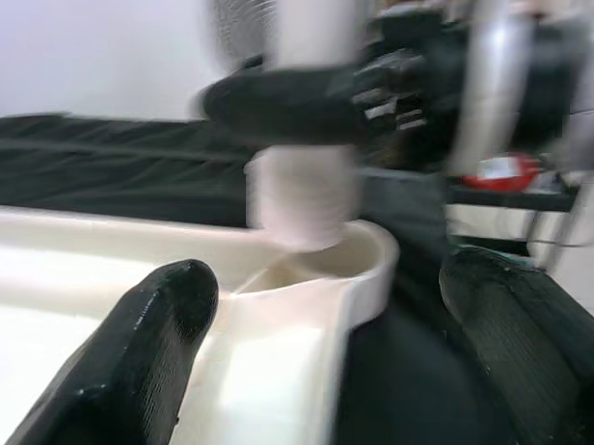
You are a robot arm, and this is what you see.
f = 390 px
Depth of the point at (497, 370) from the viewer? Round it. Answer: 8 cm
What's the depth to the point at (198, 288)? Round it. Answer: 9 cm
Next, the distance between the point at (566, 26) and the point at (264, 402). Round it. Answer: 18 cm
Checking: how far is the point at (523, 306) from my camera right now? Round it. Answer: 7 cm
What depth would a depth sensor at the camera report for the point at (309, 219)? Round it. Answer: 18 cm
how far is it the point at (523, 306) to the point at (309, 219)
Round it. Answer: 11 cm
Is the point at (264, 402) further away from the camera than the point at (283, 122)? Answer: yes
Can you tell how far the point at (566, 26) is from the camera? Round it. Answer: 12 cm
